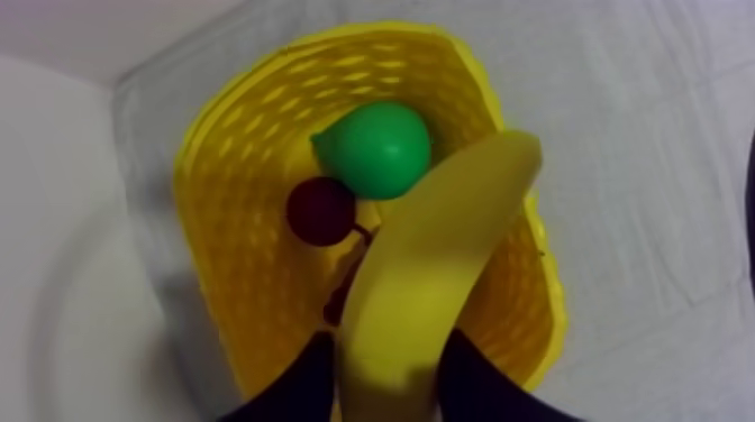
**Question:** Tell me if the small dark-red fruit located at (319, 209) would slide into a 10 centimetres opening without touching the sides. (Y/N)
**Answer:** Y

**Question:** Q: distance between the small dark-red fruit located at (319, 209) and the green toy pear located at (376, 149), in cm? Roughly is fine.
**Answer:** 6 centimetres

**Question:** For this image, determine the depth of the green toy pear located at (376, 149). In cm, please. Roughly is fine.
**Answer:** 27 centimetres

